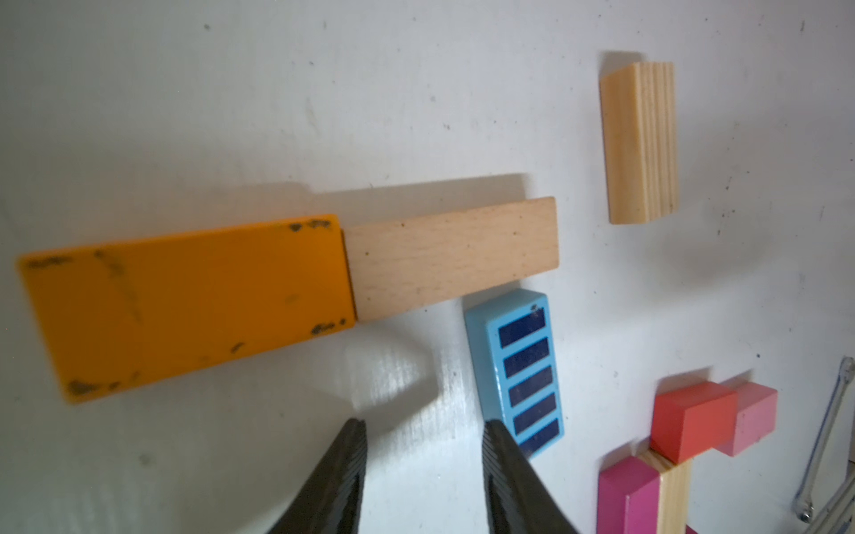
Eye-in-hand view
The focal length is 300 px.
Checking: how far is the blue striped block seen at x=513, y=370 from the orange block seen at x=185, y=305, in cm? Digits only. 9.6
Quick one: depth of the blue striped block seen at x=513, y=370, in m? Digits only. 0.105
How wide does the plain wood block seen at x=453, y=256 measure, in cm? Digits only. 2.4
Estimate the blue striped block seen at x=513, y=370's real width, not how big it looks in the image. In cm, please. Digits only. 3.1
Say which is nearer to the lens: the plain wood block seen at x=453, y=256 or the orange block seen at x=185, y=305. orange block
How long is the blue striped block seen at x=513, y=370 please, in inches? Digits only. 2.3
